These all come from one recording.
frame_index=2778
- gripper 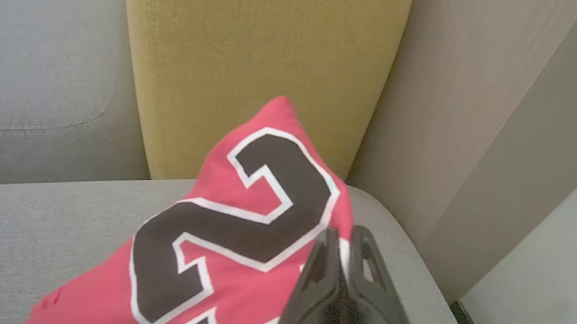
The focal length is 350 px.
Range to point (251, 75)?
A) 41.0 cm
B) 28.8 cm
A
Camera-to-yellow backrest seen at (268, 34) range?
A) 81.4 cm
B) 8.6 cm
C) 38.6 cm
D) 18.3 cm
C
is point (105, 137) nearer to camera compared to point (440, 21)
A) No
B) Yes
A
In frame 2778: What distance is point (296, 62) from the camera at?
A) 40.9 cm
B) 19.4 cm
A
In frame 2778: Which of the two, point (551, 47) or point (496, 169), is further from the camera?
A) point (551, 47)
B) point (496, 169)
B
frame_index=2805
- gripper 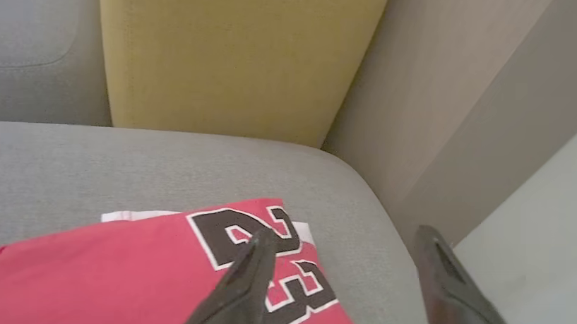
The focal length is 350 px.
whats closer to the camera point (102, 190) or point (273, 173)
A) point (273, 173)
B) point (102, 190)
B
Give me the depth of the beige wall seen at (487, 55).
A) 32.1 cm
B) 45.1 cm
A
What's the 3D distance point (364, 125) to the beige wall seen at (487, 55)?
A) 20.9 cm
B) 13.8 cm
A
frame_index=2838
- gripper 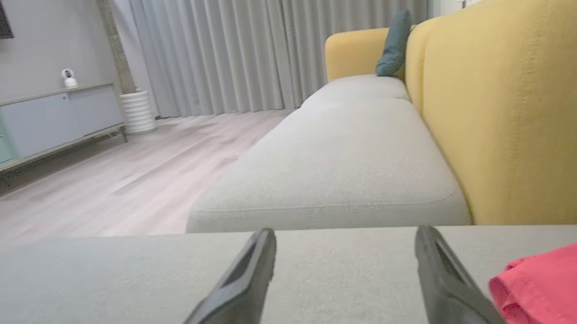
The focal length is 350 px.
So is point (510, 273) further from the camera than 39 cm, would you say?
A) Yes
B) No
B
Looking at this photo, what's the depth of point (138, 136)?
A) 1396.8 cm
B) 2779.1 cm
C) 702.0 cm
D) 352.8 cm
D
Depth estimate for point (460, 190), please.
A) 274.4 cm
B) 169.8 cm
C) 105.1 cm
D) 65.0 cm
D
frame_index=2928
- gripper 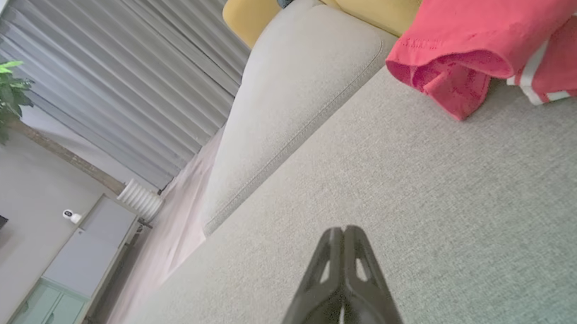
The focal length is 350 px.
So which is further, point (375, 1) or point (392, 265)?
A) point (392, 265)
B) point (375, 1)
B
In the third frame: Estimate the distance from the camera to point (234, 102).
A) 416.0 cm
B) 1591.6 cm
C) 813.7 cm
A
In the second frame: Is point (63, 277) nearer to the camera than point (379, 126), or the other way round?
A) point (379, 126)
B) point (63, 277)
B
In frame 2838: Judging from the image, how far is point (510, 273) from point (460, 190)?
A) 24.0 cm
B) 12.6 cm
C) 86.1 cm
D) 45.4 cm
D
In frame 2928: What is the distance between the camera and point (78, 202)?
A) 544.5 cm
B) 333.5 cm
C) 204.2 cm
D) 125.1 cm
B
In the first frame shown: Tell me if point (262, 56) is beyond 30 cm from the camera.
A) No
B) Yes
B
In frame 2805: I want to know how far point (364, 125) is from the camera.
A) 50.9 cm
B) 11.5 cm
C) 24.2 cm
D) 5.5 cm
A
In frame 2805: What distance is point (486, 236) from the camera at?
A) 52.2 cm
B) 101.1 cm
A
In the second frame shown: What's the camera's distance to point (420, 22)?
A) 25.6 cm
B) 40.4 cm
B
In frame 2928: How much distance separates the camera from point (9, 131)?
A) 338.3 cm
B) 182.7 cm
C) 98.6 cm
A
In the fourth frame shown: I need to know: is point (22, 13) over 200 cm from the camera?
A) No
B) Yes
B
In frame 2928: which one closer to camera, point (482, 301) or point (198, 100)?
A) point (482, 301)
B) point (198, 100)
A
